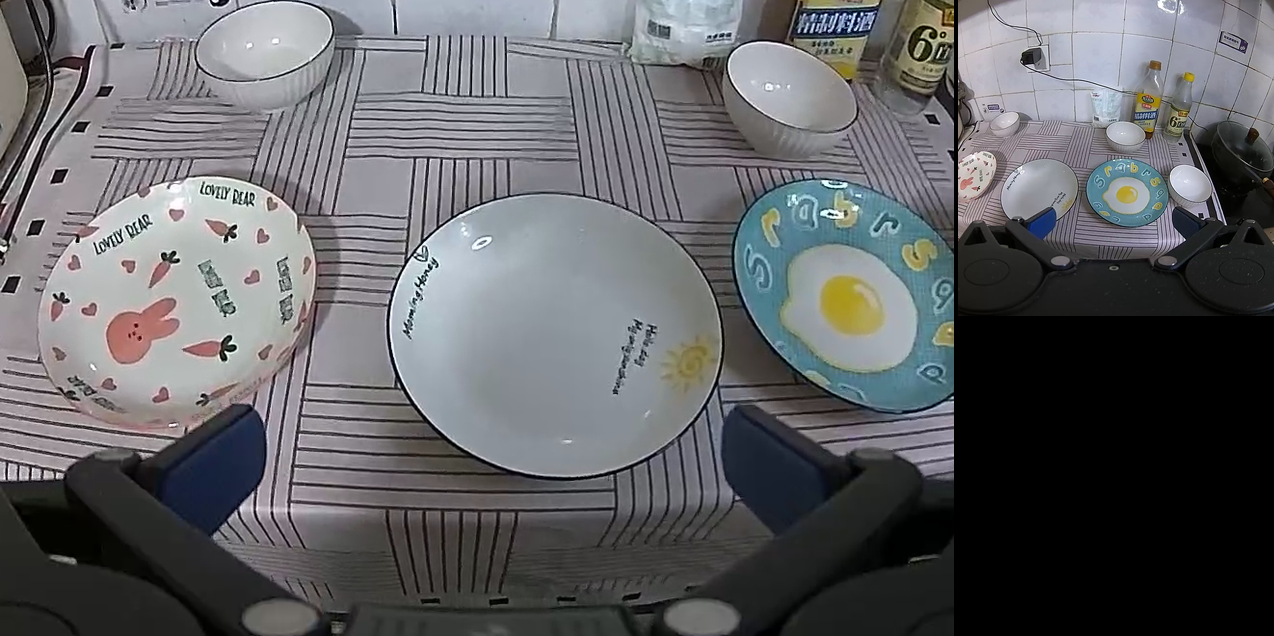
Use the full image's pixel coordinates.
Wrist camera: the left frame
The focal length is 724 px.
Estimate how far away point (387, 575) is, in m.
0.440
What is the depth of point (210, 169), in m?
0.544
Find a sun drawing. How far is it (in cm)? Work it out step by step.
Position in the image: (689, 365)
Edges: (671, 384), (704, 337)
Apparent span = √((704 - 671)² + (384 - 337)²) = 57 px
Real span ≈ 3.5 cm
Distance from the camera = focal length × real span / apparent span = 724 × 3.5 / 57 = 44.5 cm
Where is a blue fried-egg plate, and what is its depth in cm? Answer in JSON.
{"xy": [852, 297], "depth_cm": 46.3}
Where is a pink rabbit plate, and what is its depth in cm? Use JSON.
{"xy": [177, 302], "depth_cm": 45.7}
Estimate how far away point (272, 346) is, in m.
0.427
